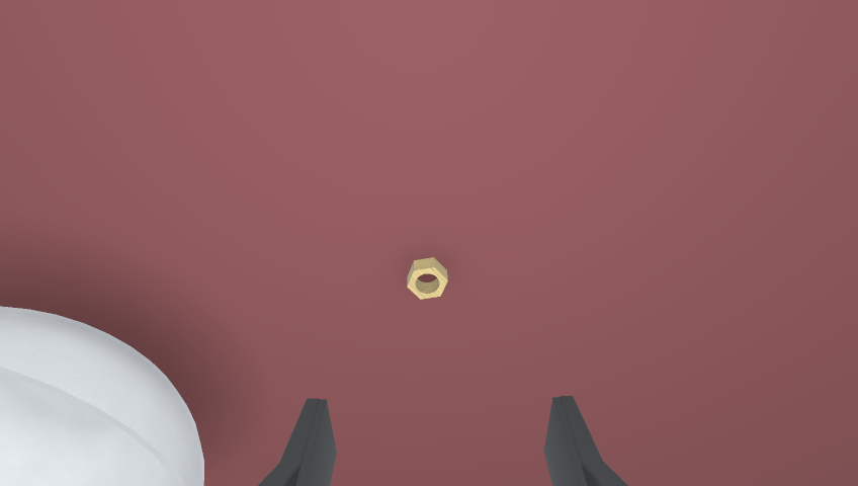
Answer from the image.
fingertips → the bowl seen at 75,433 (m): 0.24
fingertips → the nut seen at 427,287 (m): 0.08
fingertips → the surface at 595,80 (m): 0.13
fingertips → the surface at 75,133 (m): 0.17
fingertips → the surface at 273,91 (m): 0.13
